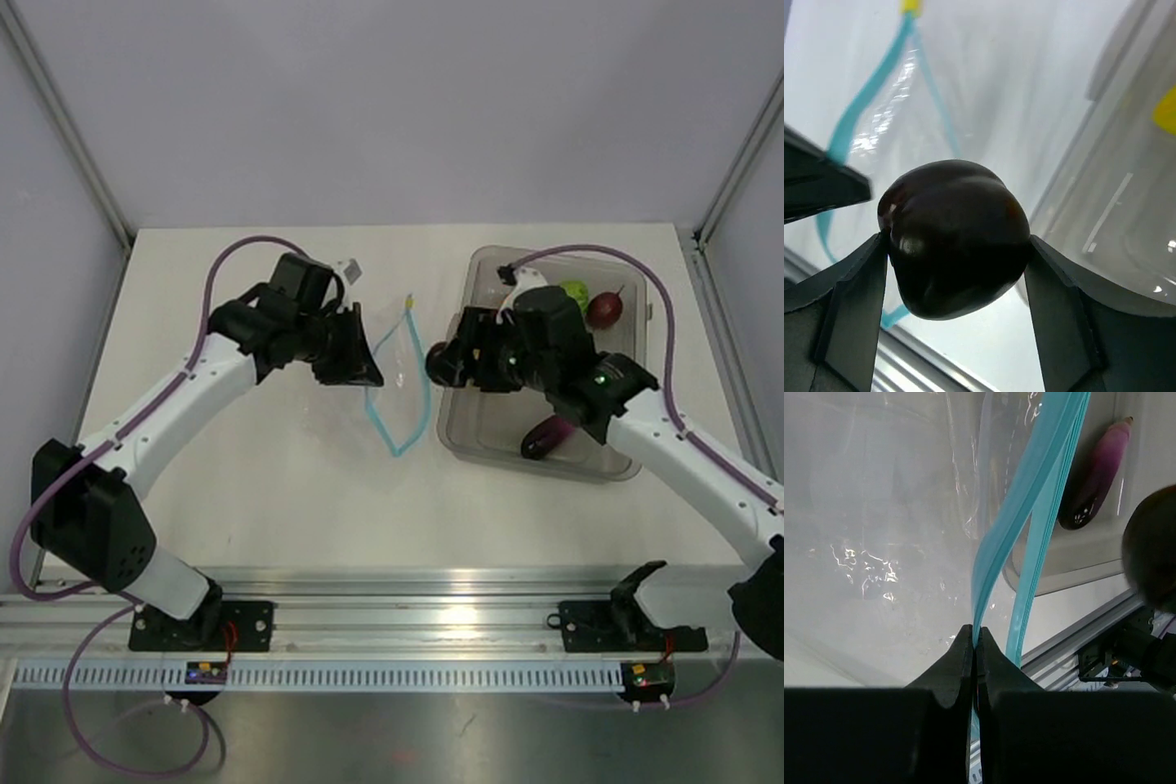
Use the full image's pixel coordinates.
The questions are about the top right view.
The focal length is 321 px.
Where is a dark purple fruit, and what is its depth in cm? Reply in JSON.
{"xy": [956, 237], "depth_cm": 11.5}
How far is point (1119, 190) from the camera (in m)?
0.305
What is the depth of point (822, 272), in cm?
9.7
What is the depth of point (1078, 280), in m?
0.089
